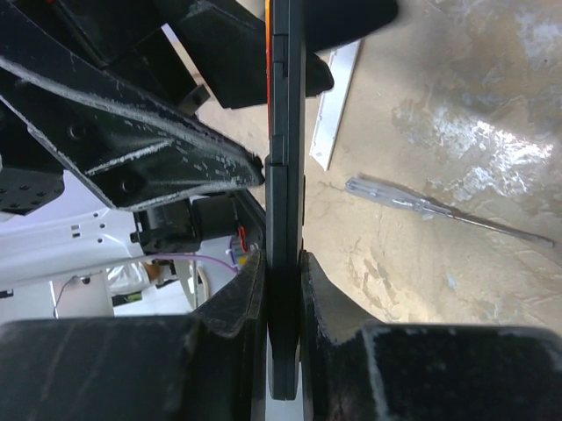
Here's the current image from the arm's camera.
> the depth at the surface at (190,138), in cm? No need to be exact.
12 centimetres.
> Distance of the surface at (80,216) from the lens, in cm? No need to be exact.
It's 42 centimetres away.
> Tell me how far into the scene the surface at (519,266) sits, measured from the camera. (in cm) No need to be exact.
Looks like 17 centimetres.
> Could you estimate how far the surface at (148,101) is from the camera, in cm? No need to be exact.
It's roughly 12 centimetres from the lens.
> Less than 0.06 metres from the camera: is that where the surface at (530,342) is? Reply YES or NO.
YES
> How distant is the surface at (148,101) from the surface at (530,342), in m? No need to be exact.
Roughly 0.12 metres.
